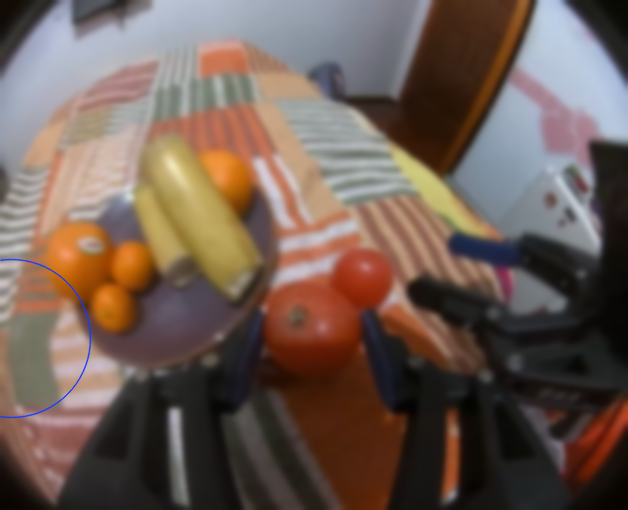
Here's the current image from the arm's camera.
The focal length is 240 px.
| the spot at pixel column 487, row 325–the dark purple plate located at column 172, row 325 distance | 0.183 m. |
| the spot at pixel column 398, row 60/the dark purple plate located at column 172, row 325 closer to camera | The dark purple plate located at column 172, row 325. |
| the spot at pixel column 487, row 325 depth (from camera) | 0.079 m. |
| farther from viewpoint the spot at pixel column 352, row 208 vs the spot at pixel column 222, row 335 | The spot at pixel column 352, row 208. |
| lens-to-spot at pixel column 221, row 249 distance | 0.125 m. |
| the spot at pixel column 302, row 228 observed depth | 0.208 m. |
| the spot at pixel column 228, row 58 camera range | 0.402 m. |
